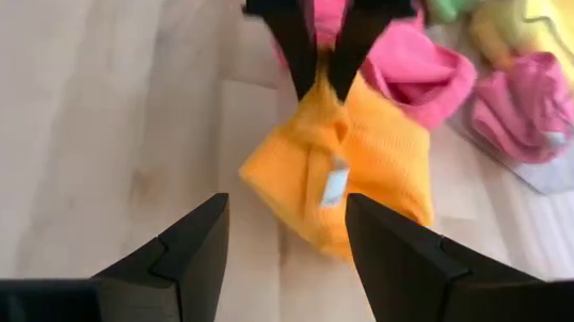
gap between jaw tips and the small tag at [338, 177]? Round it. 7 cm
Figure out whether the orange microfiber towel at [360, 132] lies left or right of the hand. Right
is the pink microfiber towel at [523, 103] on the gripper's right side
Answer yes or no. Yes
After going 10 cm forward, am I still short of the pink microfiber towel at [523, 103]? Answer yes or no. Yes
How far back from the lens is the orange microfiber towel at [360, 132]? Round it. 19 cm
